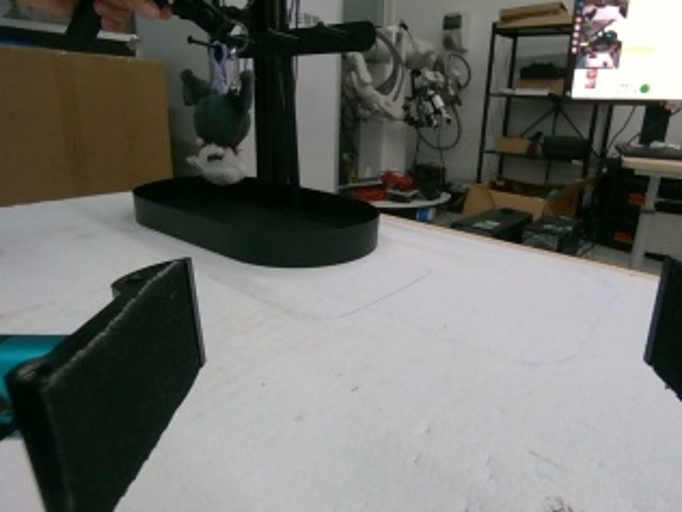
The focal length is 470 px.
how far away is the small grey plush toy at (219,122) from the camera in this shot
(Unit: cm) Approximately 53.2 cm.
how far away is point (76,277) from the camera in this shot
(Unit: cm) Approximately 35.8 cm.
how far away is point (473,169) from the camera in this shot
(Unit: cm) Approximately 336.2 cm.
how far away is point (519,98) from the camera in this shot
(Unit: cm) Approximately 298.2 cm.
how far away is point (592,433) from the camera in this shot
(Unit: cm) Approximately 19.4 cm.
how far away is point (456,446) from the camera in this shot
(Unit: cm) Approximately 18.8 cm.
